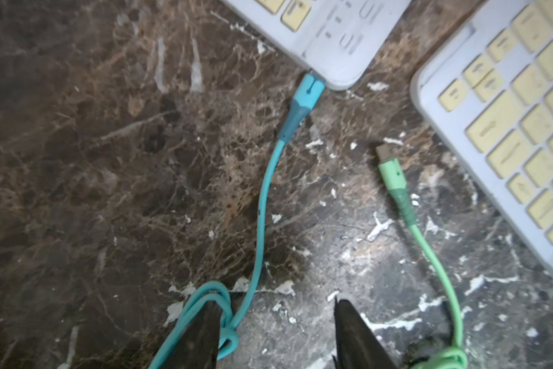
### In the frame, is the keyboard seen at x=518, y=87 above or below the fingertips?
above

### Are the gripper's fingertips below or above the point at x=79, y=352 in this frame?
above

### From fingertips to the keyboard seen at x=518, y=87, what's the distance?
15.5 cm

